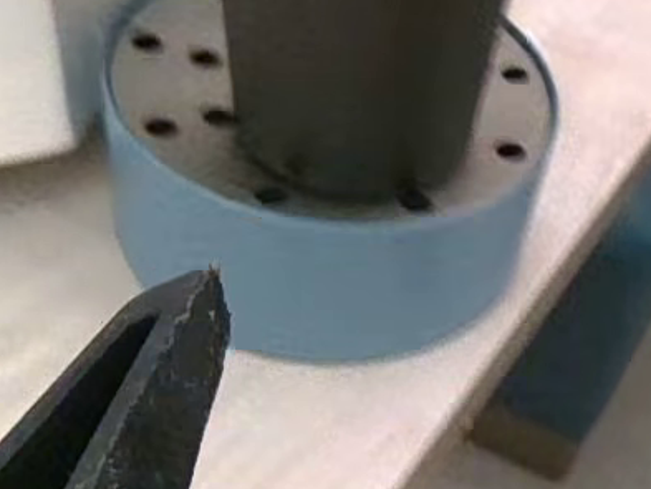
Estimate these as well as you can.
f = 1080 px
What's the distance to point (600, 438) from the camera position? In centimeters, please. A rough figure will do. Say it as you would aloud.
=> One hundred twenty-six centimetres
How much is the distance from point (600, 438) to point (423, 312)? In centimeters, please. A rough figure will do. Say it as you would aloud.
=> One hundred three centimetres
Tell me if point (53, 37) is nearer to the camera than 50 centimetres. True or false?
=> True
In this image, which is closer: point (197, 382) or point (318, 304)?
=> Point (197, 382)
